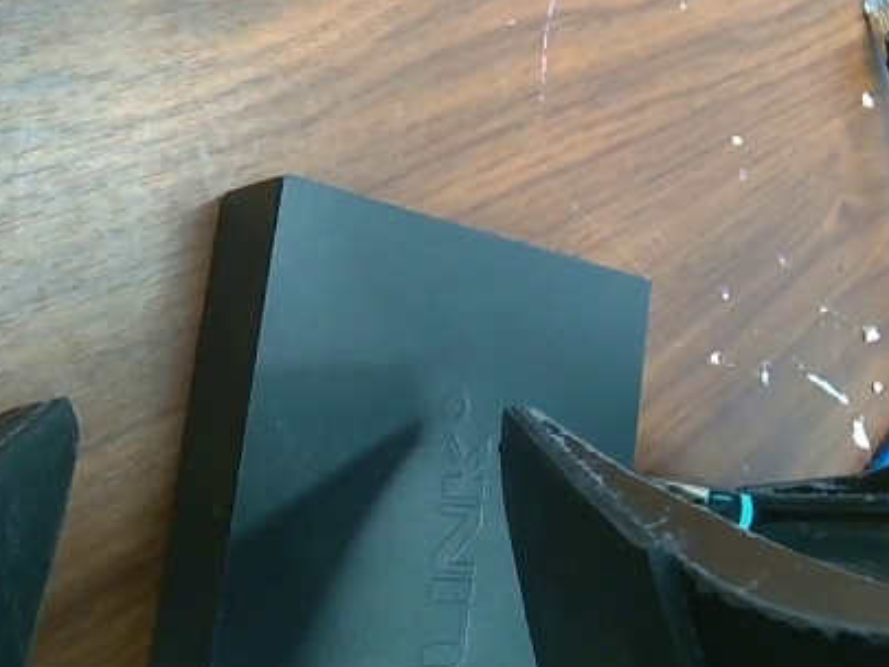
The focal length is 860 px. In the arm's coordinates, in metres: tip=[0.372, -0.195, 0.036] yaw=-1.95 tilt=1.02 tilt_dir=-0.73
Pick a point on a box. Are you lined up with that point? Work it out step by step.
Box: at (407, 475)
Spot straight below the gripper: (285, 424)
Gap right in the image ≈ 0.026 m
Gap up in the image ≈ -0.010 m
Image right, in the arm's axes = (cos(yaw), sin(yaw)) = (cos(-1.95), sin(-1.95)) = (-0.370, -0.929)
Image up, in the arm's axes = (-sin(yaw), cos(yaw)) = (0.929, -0.370)
Move = gap right × image right + gap up × image up = 0.026 × (-0.370, -0.929) + (-0.010) × (0.929, -0.370) = (-0.019, -0.020) m
Goal = tip + move = (0.372, -0.195) + (-0.019, -0.020) = (0.353, -0.215) m
Length of the move = √((-0.019)² + (-0.020)²) = 0.028 m
Lined up (within 0.02 m)? 0.028 ≥ 0.02, so no
